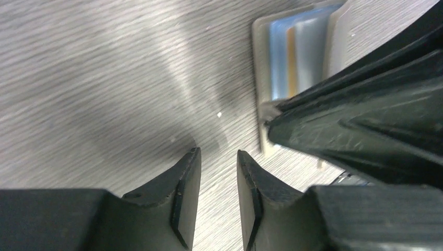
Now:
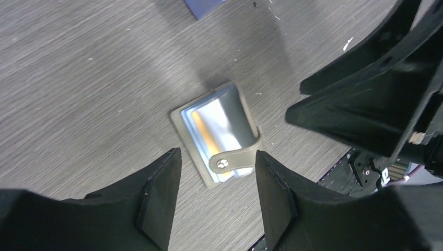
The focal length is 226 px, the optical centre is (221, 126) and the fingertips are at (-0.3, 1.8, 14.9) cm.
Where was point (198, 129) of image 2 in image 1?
[286, 50]
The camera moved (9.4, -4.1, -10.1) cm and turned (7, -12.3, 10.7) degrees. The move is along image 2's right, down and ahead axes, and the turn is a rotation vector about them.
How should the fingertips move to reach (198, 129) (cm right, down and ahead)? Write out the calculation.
In image 1: (286, 50)
Lens distortion: small
Corrected for the turn = (286, 50) rotated by (-7, 12.3, -10.7) degrees = (325, 59)
Shift in x = 325 - 198 = 127 px
Pixels from centre = 325 - 221 = 104 px
Depth = (focal length * move right - pixels from centre * move ahead) / shift = (226 * 9.4 - 104 * (-10.1)) / 127 = (2124.4 - (-1050.4)) / 127 = 3174.8 / 127 = 25.0 cm
Right of the camera = (x - centre x) * depth / focal length = (198 - 221) * 25.0 / 226 = -2.5 cm
Down from the camera = (y - centre y) * depth / focal length = (129 - 126) * 25.0 / 226 = 0.3 cm
Offset = (right, down, depth) - fingertips = (-2.5, 0.3, 25.0) - (-0.3, 1.8, 14.9) = (-2.2, -1.5, 10.1) cm
Between the fingers? no
